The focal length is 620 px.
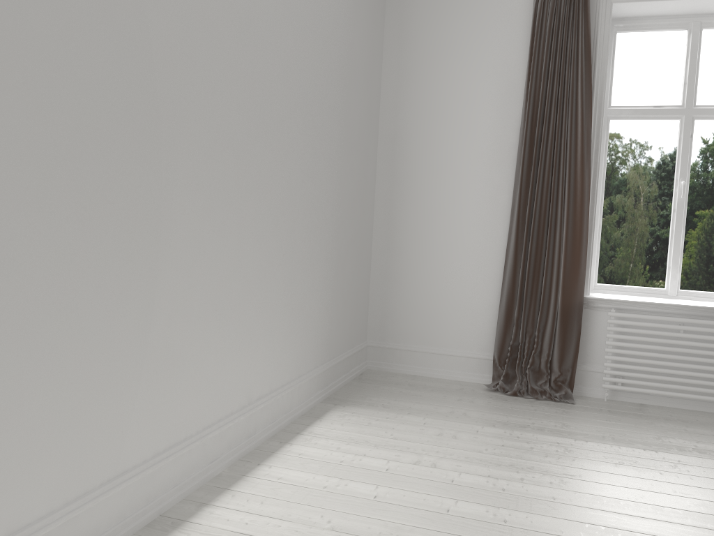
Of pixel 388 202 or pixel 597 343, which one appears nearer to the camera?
pixel 597 343

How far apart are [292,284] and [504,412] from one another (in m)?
1.52

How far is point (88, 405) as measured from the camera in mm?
1825

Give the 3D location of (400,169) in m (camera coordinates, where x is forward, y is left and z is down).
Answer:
(4.51, -0.32, -0.72)

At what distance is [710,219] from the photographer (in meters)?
4.24

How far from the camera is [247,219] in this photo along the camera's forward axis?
269cm

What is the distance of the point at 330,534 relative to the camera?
83.0 inches

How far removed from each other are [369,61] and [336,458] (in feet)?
8.74

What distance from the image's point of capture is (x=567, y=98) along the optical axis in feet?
13.2

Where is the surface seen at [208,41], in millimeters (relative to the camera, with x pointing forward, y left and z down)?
(2297, 553, -841)

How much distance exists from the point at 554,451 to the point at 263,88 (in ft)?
7.30

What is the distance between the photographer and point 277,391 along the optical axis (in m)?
3.11

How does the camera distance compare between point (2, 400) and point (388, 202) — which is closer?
point (2, 400)

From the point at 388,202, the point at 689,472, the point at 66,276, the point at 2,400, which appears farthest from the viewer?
the point at 388,202

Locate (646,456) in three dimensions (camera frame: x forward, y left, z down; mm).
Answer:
(3064, -1432, 931)

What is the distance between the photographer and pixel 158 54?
202 centimetres

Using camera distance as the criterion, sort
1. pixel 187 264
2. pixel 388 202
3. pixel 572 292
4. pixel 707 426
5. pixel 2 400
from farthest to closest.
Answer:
pixel 388 202, pixel 572 292, pixel 707 426, pixel 187 264, pixel 2 400

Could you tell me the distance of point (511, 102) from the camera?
4251mm

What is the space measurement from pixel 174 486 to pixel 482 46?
3.45 meters

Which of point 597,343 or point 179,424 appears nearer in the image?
point 179,424

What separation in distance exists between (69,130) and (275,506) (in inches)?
58.3

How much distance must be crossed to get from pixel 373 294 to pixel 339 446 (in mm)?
1780

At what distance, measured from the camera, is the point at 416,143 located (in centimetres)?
446
